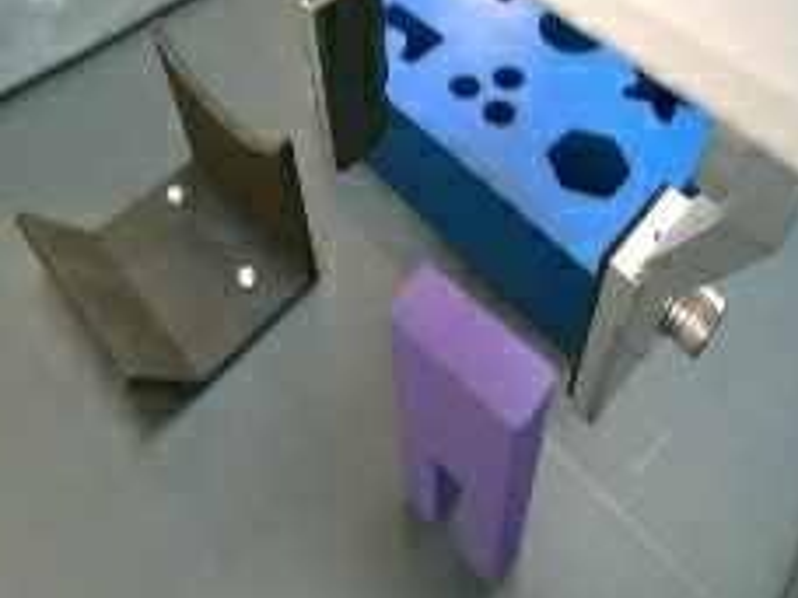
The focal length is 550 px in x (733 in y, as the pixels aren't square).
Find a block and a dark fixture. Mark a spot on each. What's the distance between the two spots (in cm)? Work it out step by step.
Block: pixel (463, 431), depth ≈ 17.7 cm
Dark fixture: pixel (176, 239), depth ≈ 32.0 cm
Offset across the image ≈ 17.6 cm
Depth offset = 32.0 − 17.7 = 14.3 cm
Distance = √(offset across the image² + depth offset²) = √(17.6² + 14.3²) = 22.7 cm
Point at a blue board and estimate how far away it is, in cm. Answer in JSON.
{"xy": [526, 134], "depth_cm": 29.2}
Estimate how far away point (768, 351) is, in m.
0.287
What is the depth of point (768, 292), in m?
0.307
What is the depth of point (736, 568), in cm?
23.5
